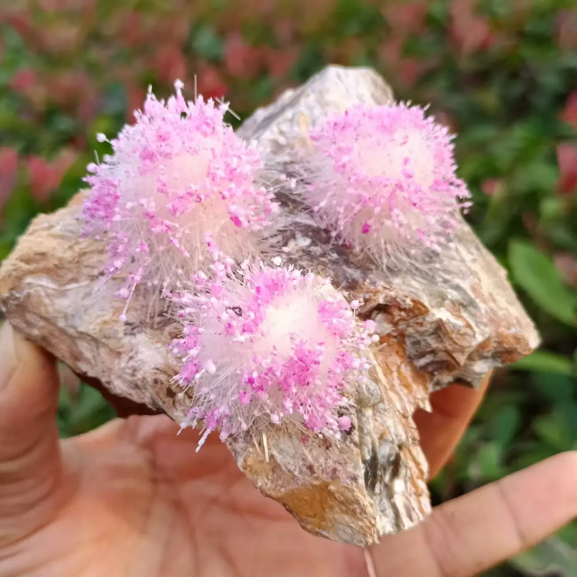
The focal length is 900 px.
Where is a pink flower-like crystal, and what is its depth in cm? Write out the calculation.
Pixel: (175, 193)
Endpoints: (119, 295), (226, 107)
Apparent size = sqrt((226 - 119)^2 + (295 - 107)^2) = 216 px
Actual size ≈ 3.9 cm
Distance = focal length * actual size / apparent size = 900 * 3.9 / 216 = 16.2 cm
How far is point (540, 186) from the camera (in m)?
0.223
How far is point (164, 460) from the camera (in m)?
0.198
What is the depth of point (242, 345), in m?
0.149
